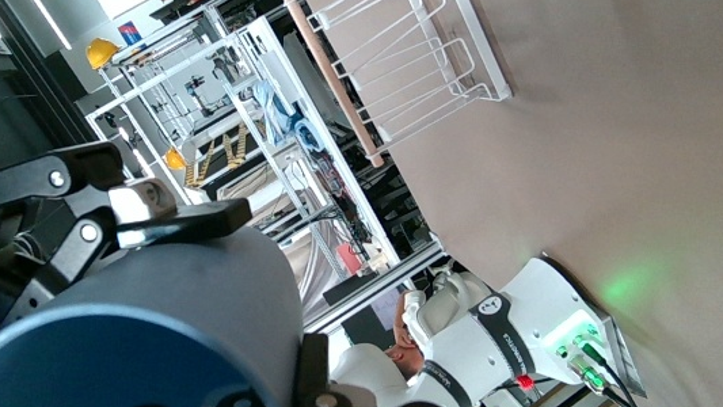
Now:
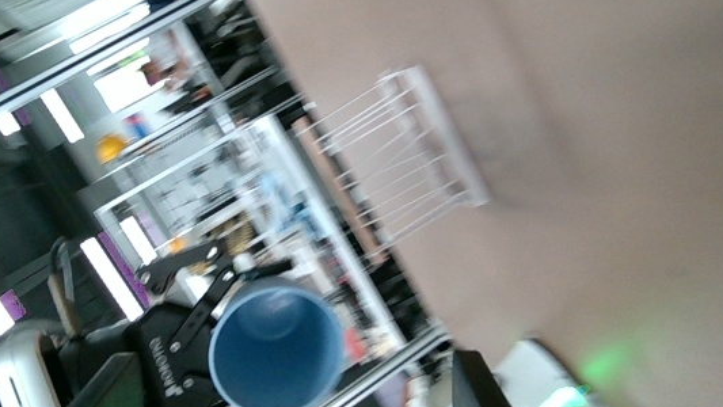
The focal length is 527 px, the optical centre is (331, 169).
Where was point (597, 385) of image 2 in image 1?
[616, 309]
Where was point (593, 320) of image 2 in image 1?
[625, 237]
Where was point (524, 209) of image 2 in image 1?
[554, 103]
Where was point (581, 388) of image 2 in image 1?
[596, 311]
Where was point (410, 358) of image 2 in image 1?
[407, 273]
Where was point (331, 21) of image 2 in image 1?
out of view
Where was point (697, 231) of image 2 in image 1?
out of view
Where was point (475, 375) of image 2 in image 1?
on the gripper
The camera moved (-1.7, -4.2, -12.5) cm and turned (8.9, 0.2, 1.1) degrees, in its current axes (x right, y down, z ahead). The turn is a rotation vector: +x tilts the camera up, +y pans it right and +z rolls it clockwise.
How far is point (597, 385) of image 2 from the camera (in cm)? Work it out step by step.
Match in image 1: (616, 309)
Lens distortion: small
Corrected for the turn = (616, 309) rotated by (-8.9, -0.2, -1.1) degrees = (633, 395)
Shift in x = 633 − 597 = 36 px
Pixels from centre = 633 − 331 = 302 px
Depth = (focal length × move right − pixels from centre × move ahead) / shift = (527 × (-1.7) − 302 × (-12.5)) / 36 = (-895.9 − (-3775)) / 36 = 2879.1 / 36 = 80.0 cm
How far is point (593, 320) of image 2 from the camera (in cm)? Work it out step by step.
Match in image 1: (625, 237)
Lens distortion: small
Corrected for the turn = (625, 237) rotated by (-8.9, -0.2, -1.1) degrees = (634, 316)
Shift in x = 634 − 593 = 41 px
Pixels from centre = 634 − 331 = 303 px
Depth = (focal length × move right − pixels from centre × move ahead) / shift = (527 × (-1.7) − 303 × (-12.5)) / 41 = (-895.9 − (-3787.5)) / 41 = 2891.6 / 41 = 70.5 cm
